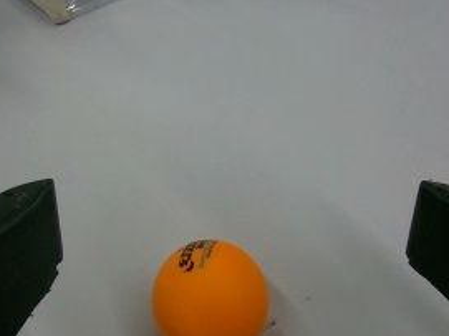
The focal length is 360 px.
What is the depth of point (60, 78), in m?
0.229
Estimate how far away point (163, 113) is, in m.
0.208
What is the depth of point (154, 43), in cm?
25.0
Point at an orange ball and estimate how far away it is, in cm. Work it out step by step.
Location: (209, 288)
Edges: (153, 302), (267, 302)
Span in pixels = 267 − 153 = 114 px
True span ≈ 3.7 cm
Distance from the camera = focal length × true span ÷ span in pixels = 360 × 3.7 ÷ 114 = 11.7 cm
